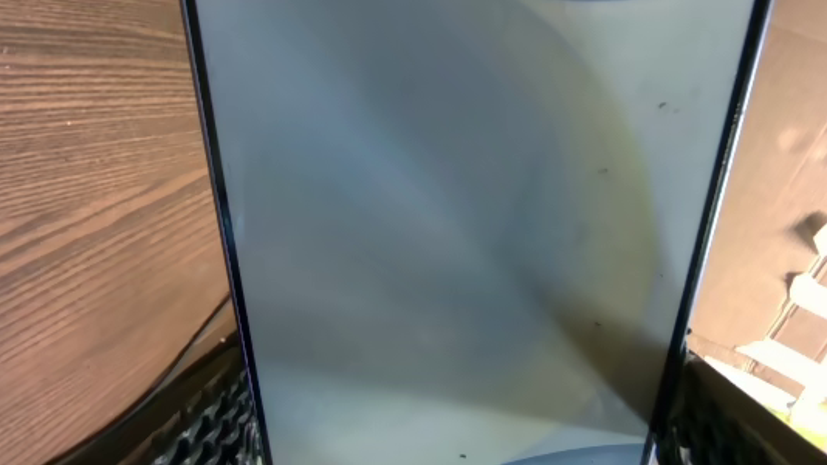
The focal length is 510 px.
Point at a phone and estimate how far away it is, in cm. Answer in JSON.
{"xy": [476, 76], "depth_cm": 6.9}
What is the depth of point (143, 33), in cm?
25.2
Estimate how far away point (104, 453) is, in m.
0.061
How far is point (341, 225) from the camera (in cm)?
7.8
